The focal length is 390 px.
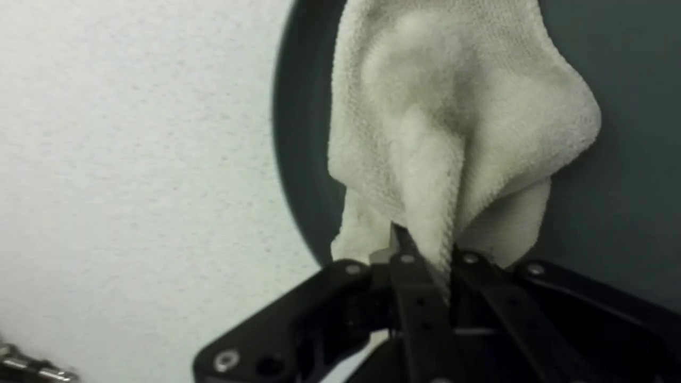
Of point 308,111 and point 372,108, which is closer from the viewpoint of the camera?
point 372,108

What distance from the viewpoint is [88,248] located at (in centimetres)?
31.6

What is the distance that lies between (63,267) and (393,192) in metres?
0.321

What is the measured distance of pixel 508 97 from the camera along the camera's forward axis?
155mm

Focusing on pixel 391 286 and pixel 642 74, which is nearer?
pixel 391 286

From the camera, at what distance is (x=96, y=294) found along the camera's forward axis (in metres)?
0.333

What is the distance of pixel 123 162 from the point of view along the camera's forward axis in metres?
0.274

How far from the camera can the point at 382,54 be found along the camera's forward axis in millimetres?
164

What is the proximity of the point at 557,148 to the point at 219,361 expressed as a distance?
136mm

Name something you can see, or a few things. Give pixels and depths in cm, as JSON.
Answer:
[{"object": "cloth", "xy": [478, 122], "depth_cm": 15.3}]

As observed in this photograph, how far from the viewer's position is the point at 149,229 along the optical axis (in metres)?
0.288

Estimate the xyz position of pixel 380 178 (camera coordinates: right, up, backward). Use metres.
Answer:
(0.015, 0.006, -0.156)

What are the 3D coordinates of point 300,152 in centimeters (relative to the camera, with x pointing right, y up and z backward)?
(-2.2, 2.2, -21.2)

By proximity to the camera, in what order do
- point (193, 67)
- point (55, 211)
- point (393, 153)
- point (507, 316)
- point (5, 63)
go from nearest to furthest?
point (507, 316) < point (393, 153) < point (193, 67) < point (5, 63) < point (55, 211)

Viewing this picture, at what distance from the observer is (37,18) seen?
25.4cm

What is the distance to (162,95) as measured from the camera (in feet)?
0.806

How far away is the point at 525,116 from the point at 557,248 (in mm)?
81

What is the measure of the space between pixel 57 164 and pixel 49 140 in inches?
0.72
